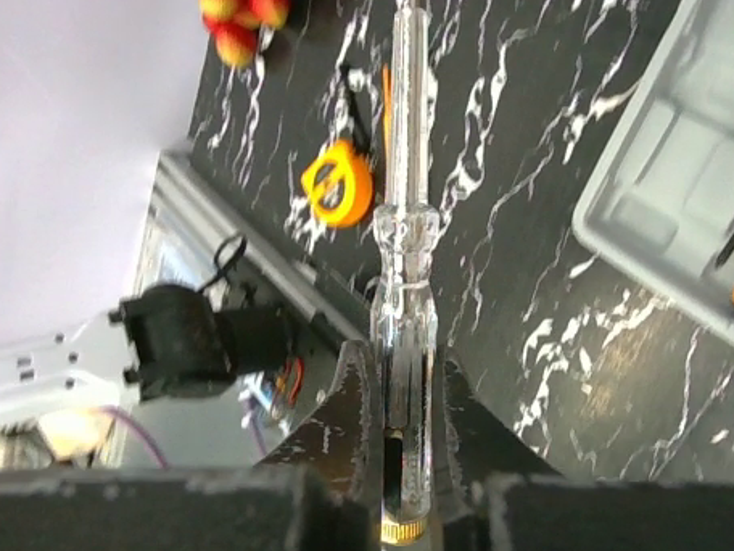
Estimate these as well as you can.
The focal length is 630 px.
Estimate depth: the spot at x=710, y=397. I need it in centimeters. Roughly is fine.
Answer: ~31cm
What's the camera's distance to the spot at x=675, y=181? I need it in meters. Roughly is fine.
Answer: ~0.31m
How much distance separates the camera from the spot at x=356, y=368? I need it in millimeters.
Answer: ~126mm
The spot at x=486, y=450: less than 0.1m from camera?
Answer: yes
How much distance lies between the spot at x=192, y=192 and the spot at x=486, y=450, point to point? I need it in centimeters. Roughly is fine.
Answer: ~67cm
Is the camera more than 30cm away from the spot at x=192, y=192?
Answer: yes
